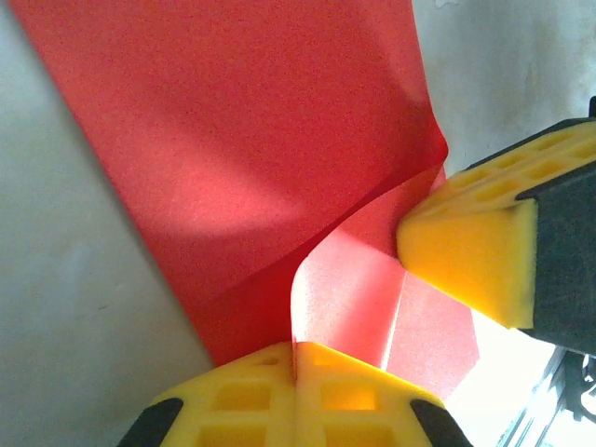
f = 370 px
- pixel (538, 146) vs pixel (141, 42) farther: Pixel (538, 146).
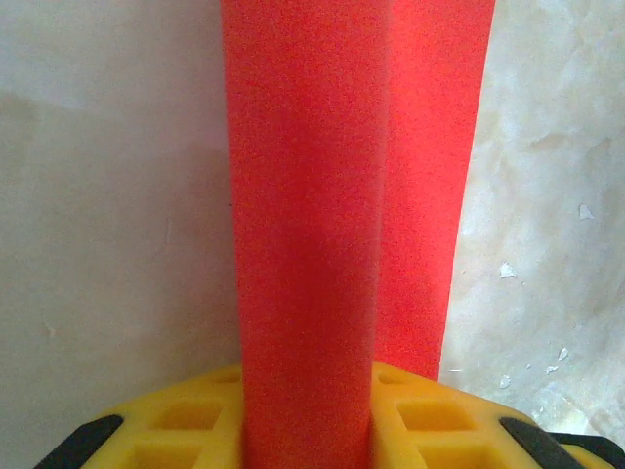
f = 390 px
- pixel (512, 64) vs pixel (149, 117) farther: Pixel (512, 64).
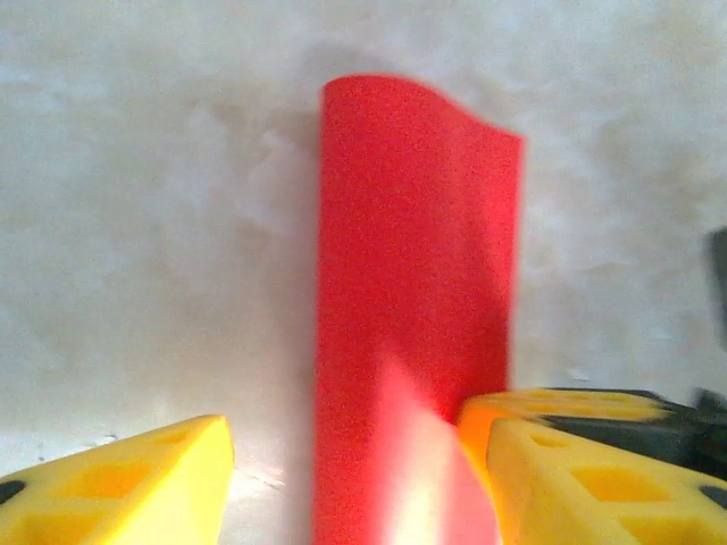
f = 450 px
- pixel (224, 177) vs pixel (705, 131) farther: Pixel (705, 131).
